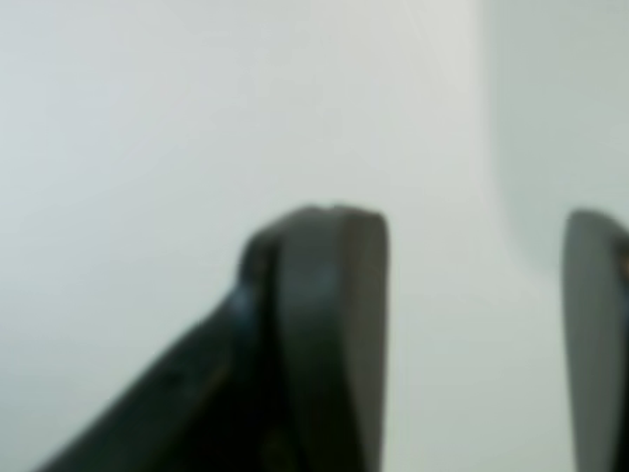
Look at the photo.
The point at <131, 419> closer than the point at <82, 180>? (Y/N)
Y
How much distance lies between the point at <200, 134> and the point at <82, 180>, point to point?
It comes to 0.034 m.
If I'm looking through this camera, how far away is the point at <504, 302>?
The point at <504, 302> sits about 0.220 m away.
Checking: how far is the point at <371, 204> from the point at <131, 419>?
Roughly 0.153 m.
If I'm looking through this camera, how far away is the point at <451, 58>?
The depth is 0.236 m.
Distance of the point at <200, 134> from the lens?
Roughly 0.231 m from the viewpoint.
